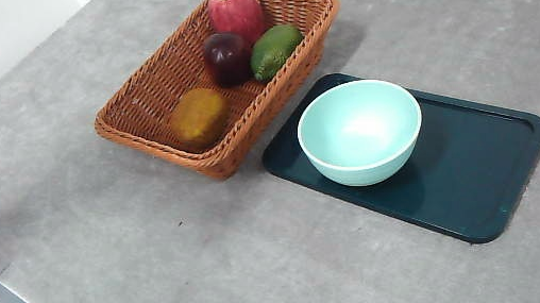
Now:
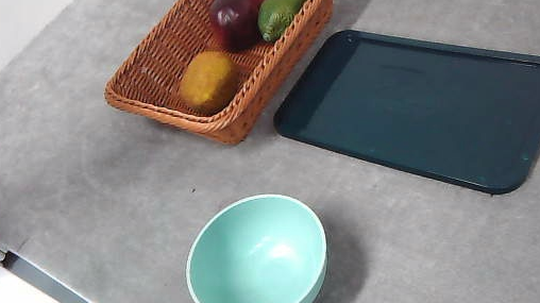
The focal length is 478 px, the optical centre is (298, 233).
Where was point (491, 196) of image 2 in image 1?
[471, 245]
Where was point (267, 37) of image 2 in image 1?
[259, 77]
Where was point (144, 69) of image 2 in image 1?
[135, 100]
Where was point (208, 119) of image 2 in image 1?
[199, 156]
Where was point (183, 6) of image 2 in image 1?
[176, 41]
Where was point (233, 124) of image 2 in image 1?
[223, 162]
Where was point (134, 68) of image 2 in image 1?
[125, 99]
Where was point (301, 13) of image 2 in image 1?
[293, 56]
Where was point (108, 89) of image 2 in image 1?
[99, 120]
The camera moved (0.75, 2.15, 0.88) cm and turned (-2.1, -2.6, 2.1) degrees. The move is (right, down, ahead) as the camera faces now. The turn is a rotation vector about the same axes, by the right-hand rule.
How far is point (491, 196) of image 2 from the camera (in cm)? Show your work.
Same point in image 1: (471, 245)
Lens distortion: small
With the camera's turn undone = (471, 245) rotated by (2.1, 2.6, -2.1) degrees = (496, 221)
Shift in y = 221 − 196 = 25 px
Pixels from centre = 221 − 233 = -12 px
Depth = (focal length × move down − pixels from centre × move ahead) / shift = (478 × 2.15 − (-12) × 0.88) / 25 = (1027.7 − (-10.56)) / 25 = 1038.26 / 25 = 41.5 cm
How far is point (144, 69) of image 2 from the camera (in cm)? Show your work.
Same point in image 1: (135, 100)
Lens distortion: small
With the camera's turn undone = (135, 100) rotated by (2.1, 2.6, -2.1) degrees = (152, 89)
Shift in y = 89 − 69 = 20 px
Pixels from centre = 89 − 233 = -144 px
Depth = (focal length × move down − pixels from centre × move ahead) / shift = (478 × 2.15 − (-144) × 0.88) / 20 = (1027.7 − (-126.72)) / 20 = 1154.42 / 20 = 57.7 cm
